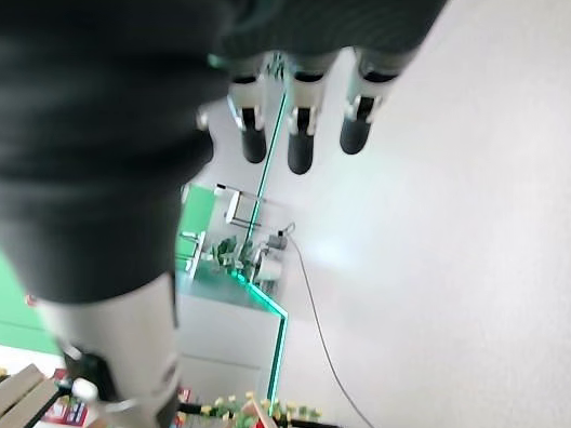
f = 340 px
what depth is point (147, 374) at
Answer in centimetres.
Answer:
9.9 centimetres
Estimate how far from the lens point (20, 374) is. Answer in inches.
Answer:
34.0 inches
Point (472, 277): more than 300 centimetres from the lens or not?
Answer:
no
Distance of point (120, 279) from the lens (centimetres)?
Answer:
7.8 centimetres
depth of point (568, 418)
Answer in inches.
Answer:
28.6 inches
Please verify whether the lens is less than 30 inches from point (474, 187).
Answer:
no
